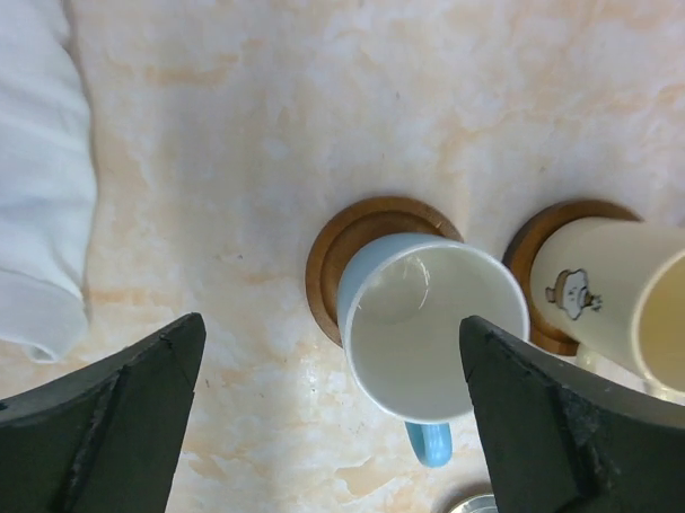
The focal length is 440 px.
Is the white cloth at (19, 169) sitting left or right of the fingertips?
Left

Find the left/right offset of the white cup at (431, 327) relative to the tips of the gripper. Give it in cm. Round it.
Right 6 centimeters

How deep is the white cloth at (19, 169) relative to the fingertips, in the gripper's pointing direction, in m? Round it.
Approximately 0.13 meters

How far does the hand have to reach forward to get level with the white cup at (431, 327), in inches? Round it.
Approximately 3 inches

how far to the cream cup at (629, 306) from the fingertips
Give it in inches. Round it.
Approximately 6 inches

